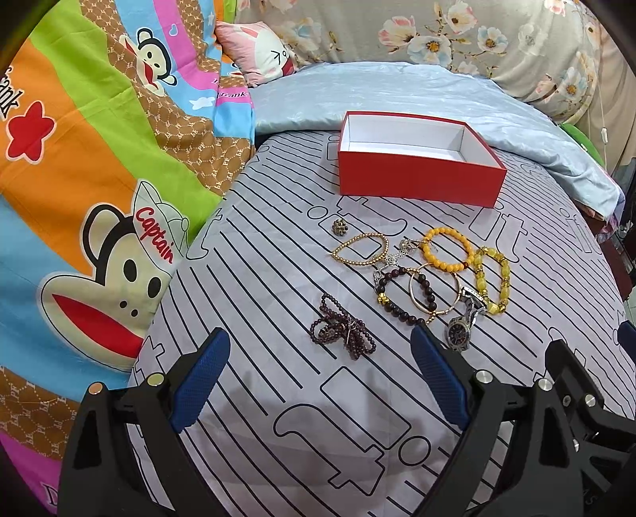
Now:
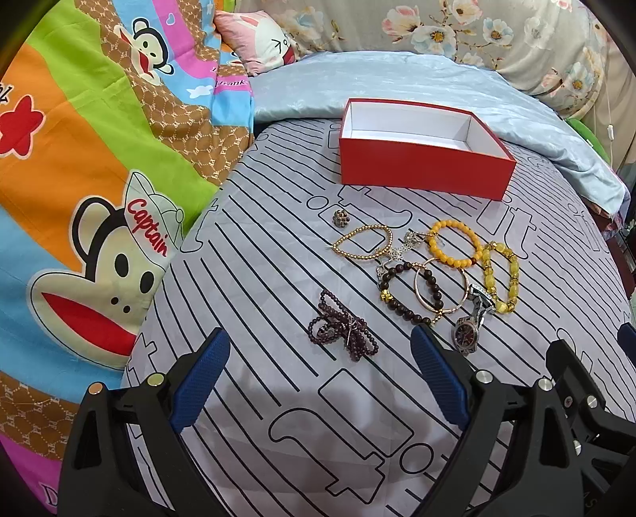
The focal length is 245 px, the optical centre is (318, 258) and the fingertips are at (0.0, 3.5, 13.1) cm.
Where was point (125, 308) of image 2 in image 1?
[133, 312]
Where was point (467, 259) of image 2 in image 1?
[459, 264]
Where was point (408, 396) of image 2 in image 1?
[405, 392]
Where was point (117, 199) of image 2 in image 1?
[125, 206]
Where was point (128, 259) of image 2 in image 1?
[136, 265]
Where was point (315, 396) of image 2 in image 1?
[317, 392]
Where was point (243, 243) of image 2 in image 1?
[247, 251]
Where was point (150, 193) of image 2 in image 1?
[157, 202]
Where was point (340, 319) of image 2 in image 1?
[339, 320]
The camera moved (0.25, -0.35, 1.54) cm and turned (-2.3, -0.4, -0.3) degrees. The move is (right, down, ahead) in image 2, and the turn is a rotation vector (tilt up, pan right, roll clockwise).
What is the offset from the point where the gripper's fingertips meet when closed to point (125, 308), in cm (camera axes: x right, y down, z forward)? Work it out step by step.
Same point in image 1: (133, 312)
Lens distortion: too large to triangulate
Depth by eye ~ 19.7 cm
Right of the camera ~ -20.5 cm
Down from the camera ~ 5.4 cm
Offset = (right, down, depth) - fingertips = (-20.5, 5.4, 19.7) - (0.0, 3.5, 13.1) = (-20.5, 1.9, 6.6) cm
Between the fingers? no
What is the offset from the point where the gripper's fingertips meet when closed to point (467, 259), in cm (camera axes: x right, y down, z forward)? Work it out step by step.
Same point in image 1: (459, 264)
Lens distortion: too large to triangulate
Depth by eye ~ 21.1 cm
Right of the camera ~ 14.8 cm
Down from the camera ~ 0.1 cm
Offset = (right, down, depth) - fingertips = (14.8, 0.1, 21.1) - (0.0, 3.5, 13.1) = (14.8, -3.4, 8.0) cm
Between the fingers? no
